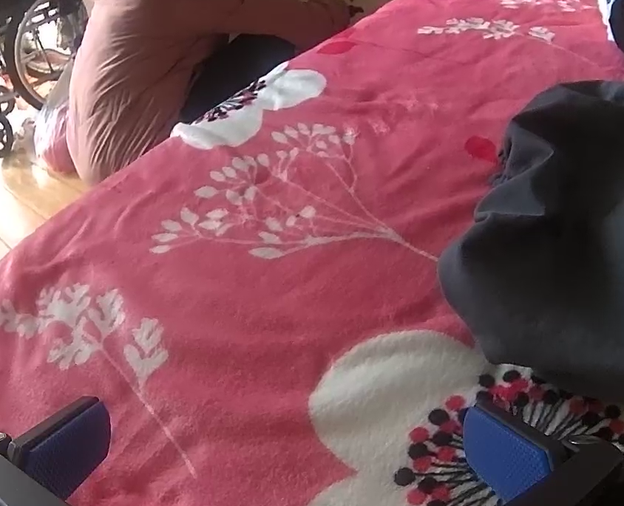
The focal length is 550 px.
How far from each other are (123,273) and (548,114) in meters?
0.33

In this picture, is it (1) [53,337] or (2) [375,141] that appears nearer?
(1) [53,337]

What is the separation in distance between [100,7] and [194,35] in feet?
0.72

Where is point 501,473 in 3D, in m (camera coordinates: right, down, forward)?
(0.044, 0.050, 0.116)

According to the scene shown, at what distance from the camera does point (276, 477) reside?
0.28 m

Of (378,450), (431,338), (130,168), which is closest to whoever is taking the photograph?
(378,450)

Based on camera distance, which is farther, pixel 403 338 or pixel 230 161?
pixel 230 161

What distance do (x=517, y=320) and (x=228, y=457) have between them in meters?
0.17

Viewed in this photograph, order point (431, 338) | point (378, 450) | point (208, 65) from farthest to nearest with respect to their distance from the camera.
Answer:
point (208, 65) > point (431, 338) > point (378, 450)

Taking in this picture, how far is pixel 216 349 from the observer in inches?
13.51

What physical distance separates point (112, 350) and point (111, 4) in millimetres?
858

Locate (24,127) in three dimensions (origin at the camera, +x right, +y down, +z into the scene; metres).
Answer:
(-0.988, -0.446, 1.709)

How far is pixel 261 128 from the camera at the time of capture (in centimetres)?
53.1

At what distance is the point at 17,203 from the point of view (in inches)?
57.61

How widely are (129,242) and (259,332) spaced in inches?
6.06

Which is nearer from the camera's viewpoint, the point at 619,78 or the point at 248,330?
the point at 248,330

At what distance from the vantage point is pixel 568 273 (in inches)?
11.40

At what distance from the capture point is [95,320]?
0.38 m

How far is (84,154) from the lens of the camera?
3.437ft

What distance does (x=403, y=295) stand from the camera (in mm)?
359

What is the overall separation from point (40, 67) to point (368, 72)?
4.680 ft

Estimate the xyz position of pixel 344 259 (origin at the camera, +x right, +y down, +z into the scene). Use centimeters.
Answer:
(2.3, 0.5, 38.7)

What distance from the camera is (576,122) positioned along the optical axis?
0.34m
